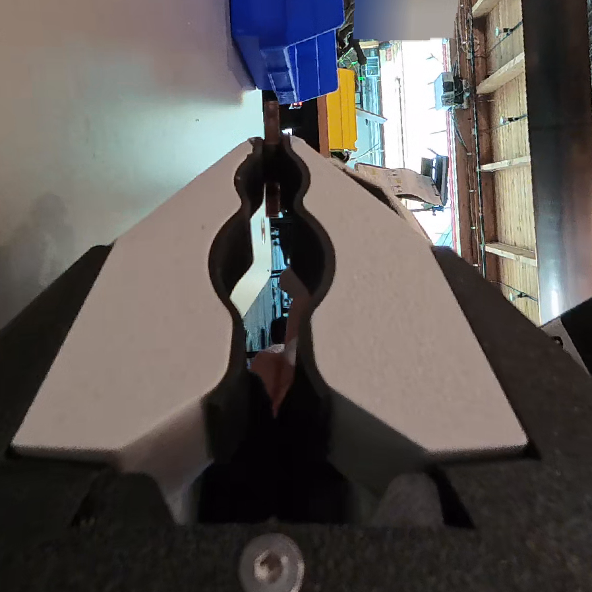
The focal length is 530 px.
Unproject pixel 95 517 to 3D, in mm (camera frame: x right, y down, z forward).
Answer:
(-22, 23, 64)

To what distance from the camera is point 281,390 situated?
21.5 cm

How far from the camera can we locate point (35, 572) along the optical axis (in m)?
0.054

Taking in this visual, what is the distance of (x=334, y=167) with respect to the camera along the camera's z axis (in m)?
0.117

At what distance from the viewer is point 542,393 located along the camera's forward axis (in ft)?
0.247

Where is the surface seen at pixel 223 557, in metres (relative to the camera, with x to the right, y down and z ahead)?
(-0.007, 0.024, 0.056)

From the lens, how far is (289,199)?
12.2 centimetres

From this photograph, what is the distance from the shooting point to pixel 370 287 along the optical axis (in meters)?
0.089

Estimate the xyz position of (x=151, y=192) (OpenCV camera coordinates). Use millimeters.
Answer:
(-65, -48, 229)

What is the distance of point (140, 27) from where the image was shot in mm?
212

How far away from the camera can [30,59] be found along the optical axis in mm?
130

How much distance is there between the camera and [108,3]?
7.03 inches
